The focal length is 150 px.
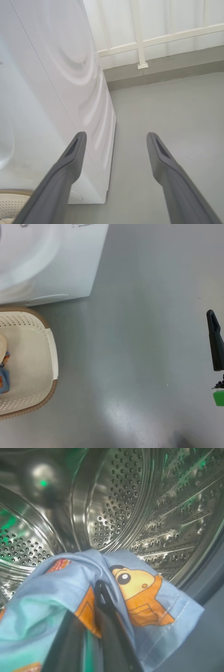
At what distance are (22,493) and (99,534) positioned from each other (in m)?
0.215

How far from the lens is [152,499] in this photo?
1.330 feet

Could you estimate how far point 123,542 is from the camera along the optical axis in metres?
0.459

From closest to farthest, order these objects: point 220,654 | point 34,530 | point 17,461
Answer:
point 220,654, point 17,461, point 34,530

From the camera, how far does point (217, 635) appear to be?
0.370 feet

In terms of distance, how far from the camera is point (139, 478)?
0.399 metres

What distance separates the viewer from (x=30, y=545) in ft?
1.243

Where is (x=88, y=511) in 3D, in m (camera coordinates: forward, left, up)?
(0.391, 0.061, 0.122)

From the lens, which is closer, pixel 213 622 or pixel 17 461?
pixel 213 622

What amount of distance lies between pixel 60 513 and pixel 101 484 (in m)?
0.121

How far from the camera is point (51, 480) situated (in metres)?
0.320

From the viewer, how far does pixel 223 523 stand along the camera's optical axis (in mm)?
131

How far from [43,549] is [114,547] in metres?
0.196

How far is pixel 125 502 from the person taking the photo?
42.3 centimetres

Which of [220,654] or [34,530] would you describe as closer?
[220,654]

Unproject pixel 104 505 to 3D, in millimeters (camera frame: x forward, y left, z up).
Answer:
(406, 21, 141)

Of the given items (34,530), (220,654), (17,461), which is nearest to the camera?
(220,654)

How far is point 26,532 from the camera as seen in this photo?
36.0 centimetres

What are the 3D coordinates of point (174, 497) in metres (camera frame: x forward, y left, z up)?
(0.345, -0.130, 0.131)

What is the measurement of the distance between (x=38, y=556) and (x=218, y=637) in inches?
15.83

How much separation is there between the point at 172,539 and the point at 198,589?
20.6 centimetres

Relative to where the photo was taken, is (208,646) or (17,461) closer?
(208,646)

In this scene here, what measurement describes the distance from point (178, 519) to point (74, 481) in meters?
0.235
